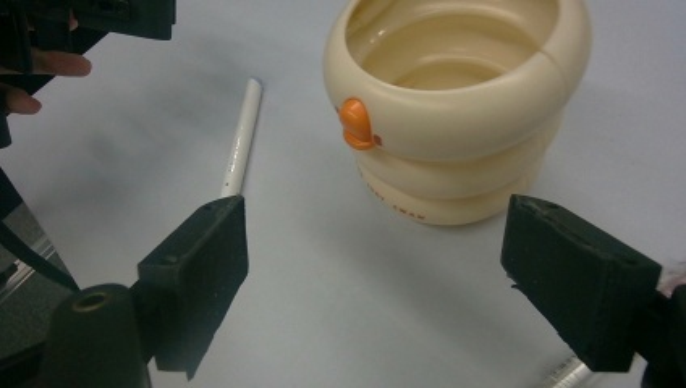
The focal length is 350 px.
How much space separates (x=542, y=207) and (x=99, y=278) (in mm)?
271

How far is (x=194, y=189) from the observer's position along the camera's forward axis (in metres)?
0.25

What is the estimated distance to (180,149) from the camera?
27.7cm

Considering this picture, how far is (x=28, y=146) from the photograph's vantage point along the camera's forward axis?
33.1 centimetres

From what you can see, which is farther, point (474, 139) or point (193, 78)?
point (193, 78)

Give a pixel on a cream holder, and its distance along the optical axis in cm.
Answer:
(453,105), 11.4 cm

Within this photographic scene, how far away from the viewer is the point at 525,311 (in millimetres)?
167

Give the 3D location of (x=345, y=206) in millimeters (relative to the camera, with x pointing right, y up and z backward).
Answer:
(3, -7, -217)

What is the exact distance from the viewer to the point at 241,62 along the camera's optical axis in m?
0.31

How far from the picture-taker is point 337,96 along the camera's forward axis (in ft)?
0.46

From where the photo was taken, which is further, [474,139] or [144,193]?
[144,193]

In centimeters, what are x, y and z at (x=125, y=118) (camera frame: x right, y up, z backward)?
(-19.3, 6.8, -31.3)

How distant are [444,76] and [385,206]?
0.08m

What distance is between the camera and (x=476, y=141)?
12.1 centimetres

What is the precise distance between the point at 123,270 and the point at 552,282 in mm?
255

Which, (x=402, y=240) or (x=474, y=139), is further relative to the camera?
(x=402, y=240)

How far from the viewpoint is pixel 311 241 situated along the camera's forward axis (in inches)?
8.36

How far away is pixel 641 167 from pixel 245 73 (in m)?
0.28
